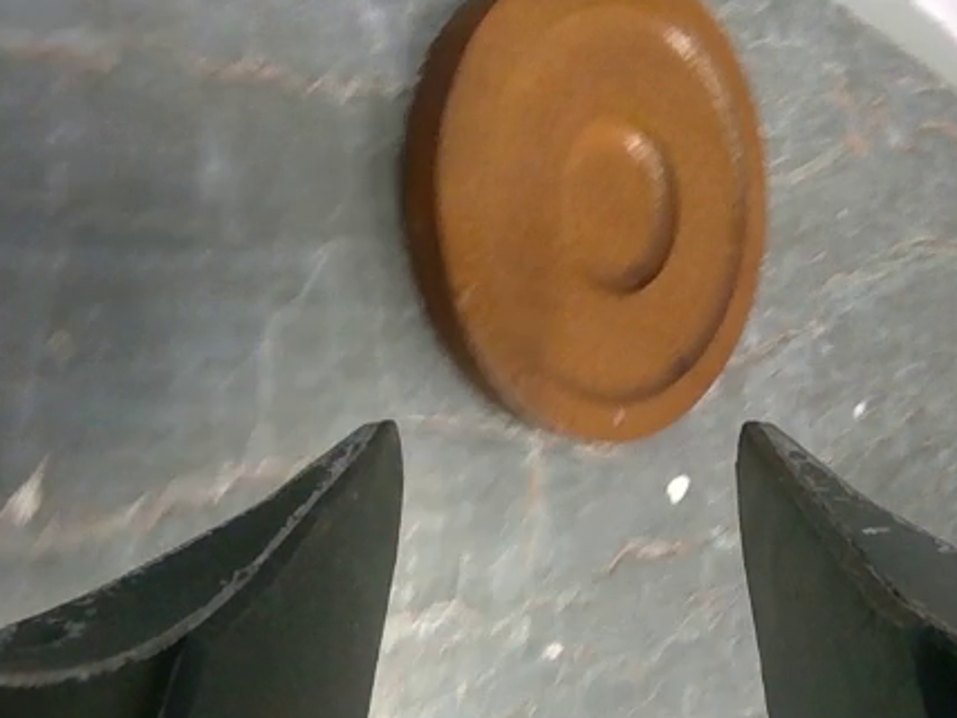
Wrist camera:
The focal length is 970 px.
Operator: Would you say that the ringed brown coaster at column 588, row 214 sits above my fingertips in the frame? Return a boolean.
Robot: True.
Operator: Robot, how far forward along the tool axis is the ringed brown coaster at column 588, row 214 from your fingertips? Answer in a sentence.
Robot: The ringed brown coaster at column 588, row 214 lies ahead of the gripper tips, along the gripper axis, by 3.0 inches.
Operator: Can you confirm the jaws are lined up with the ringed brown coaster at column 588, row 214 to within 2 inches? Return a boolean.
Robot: True
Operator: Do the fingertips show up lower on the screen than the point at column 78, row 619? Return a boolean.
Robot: False.
